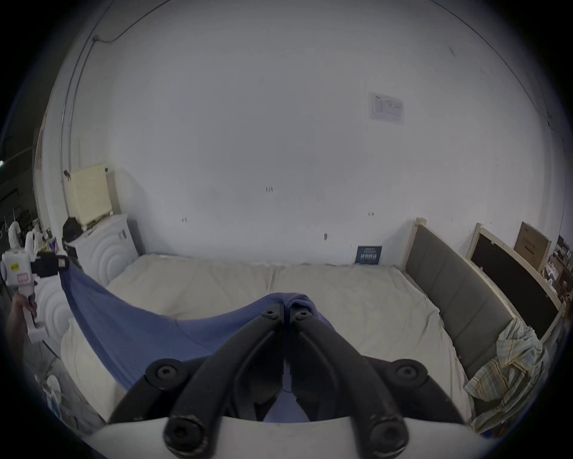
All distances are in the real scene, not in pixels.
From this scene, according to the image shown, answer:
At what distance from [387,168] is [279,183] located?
637 millimetres

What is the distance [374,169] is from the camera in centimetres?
84.4

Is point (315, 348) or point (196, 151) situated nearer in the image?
point (315, 348)

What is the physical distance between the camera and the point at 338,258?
42.47 inches

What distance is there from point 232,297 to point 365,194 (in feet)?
3.00

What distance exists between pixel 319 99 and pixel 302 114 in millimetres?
129

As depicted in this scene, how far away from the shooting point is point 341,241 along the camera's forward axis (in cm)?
103.1

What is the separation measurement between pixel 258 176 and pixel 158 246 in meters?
1.12

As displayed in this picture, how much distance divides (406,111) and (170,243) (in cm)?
192.6

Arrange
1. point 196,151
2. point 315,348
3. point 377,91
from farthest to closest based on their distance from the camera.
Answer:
point 196,151
point 377,91
point 315,348

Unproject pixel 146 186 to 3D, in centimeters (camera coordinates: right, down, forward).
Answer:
(-109.9, -33.8, 101.5)

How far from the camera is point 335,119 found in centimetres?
76.1

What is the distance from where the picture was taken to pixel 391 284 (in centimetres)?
80.7

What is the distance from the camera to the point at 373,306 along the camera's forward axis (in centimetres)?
69.1

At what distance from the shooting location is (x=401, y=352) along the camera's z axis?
43.9 cm

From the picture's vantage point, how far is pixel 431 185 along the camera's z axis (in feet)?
2.68

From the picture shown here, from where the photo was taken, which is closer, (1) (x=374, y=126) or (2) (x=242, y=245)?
(1) (x=374, y=126)

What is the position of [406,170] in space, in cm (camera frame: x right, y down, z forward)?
(71.7, -35.5, 81.4)

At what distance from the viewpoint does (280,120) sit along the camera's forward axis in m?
0.79

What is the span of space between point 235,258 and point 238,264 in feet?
0.44

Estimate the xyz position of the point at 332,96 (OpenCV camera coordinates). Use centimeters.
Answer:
(25.0, -71.4, 70.7)

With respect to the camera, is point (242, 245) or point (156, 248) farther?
point (156, 248)

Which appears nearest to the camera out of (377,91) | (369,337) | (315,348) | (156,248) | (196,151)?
(315,348)
